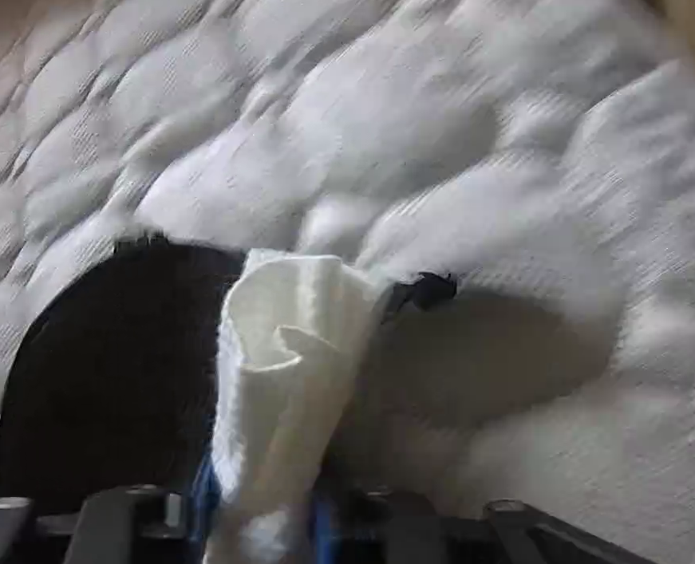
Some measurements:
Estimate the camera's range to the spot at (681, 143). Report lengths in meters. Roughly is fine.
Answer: Estimated at 0.14 meters.
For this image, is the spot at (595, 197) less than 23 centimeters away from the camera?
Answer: Yep.
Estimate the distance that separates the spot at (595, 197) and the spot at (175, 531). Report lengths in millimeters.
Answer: It comes to 129 millimeters.
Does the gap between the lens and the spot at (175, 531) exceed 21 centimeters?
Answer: Nope.
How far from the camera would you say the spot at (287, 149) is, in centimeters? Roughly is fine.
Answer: It's 20 centimeters away.
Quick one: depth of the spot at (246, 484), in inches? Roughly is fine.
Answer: That's 5 inches.
